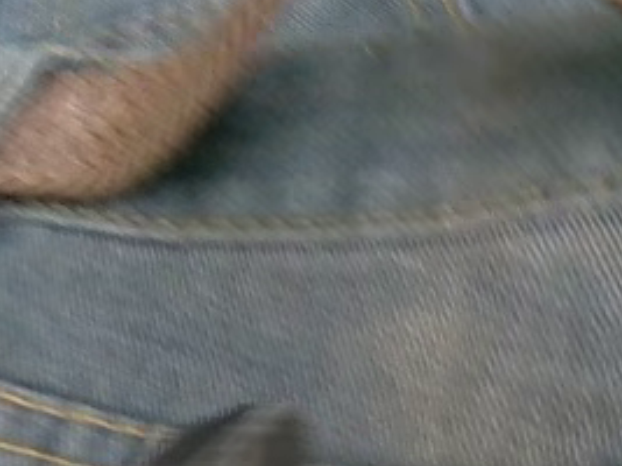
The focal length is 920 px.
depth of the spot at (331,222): 12.3cm
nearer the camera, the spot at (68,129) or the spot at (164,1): The spot at (68,129)
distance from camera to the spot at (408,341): 11.1cm
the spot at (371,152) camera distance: 12.7cm
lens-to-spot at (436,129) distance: 12.6cm
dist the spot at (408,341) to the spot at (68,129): 5.8cm
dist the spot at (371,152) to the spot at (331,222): 1.2cm
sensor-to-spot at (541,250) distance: 11.1cm
